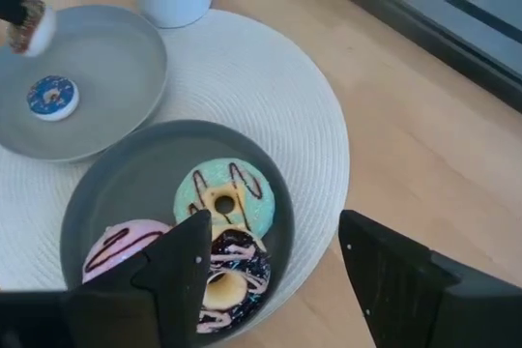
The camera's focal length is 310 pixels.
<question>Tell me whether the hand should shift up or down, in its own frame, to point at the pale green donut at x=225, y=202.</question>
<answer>down</answer>
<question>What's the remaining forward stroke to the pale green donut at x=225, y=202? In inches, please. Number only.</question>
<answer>5.5</answer>
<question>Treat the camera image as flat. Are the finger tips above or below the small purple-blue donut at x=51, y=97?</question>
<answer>below</answer>
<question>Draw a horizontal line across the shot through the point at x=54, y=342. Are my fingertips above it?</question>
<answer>yes</answer>
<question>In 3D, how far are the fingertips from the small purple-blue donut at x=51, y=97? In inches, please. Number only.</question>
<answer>12.2</answer>
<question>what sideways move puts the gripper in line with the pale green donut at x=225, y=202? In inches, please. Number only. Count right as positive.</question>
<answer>-1.3</answer>
